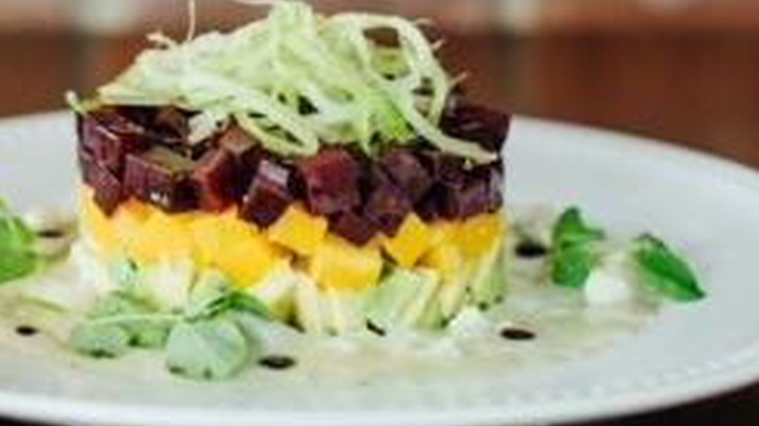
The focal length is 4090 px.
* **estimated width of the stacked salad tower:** 10.8 centimetres
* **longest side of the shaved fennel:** 9.7 centimetres
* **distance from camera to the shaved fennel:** 103.9 centimetres
